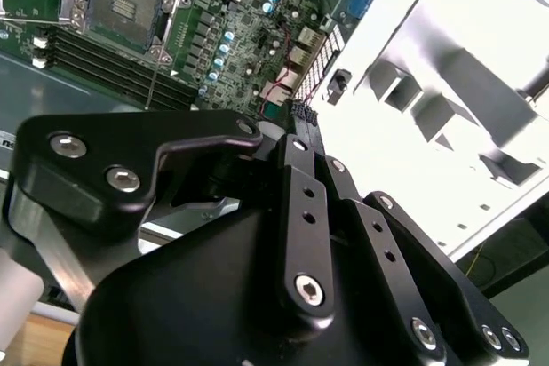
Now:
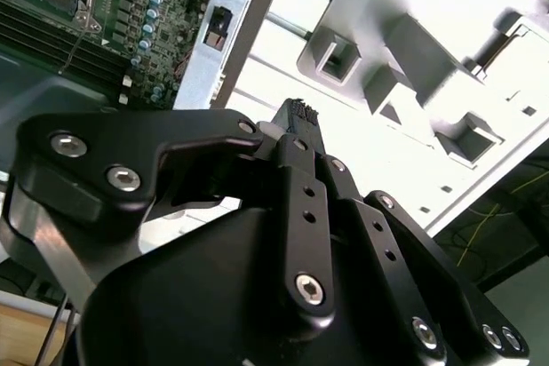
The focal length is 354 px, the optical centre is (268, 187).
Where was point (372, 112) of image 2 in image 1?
[427, 139]
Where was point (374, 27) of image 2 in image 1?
[431, 61]
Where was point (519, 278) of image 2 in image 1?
[528, 282]
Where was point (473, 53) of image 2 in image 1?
[522, 85]
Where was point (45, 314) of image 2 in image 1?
[69, 321]
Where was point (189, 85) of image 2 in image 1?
hidden
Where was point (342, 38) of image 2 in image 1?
[401, 70]
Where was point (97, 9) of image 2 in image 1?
[170, 43]
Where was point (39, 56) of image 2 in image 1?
[109, 85]
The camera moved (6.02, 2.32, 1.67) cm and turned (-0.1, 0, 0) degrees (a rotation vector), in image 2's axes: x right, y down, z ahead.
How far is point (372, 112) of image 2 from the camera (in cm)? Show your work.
Same point in image 1: (427, 139)
Lens distortion: small
Corrected for the turn = (427, 139) rotated by (0.1, 0, 0) degrees = (427, 138)
Disparity in x = 427 - 372 = 55 px
Pixels from centre = 427 - 268 = 159 px
Depth = (focal length * move right - pixels from centre * move ahead) / disparity = (354 * 6.02 - 159 * 1.67) / 55 = (2131.08 - 265.53) / 55 = 1865.55 / 55 = 33.9 cm
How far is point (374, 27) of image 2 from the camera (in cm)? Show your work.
Same point in image 1: (431, 61)
Lens distortion: small
Corrected for the turn = (431, 61) rotated by (0.1, 0, 0) degrees = (431, 60)
Disparity in x = 431 - 374 = 57 px
Pixels from centre = 431 - 268 = 163 px
Depth = (focal length * move right - pixels from centre * move ahead) / disparity = (354 * 6.02 - 163 * 1.67) / 57 = (2131.08 - 272.21) / 57 = 1858.87 / 57 = 32.6 cm
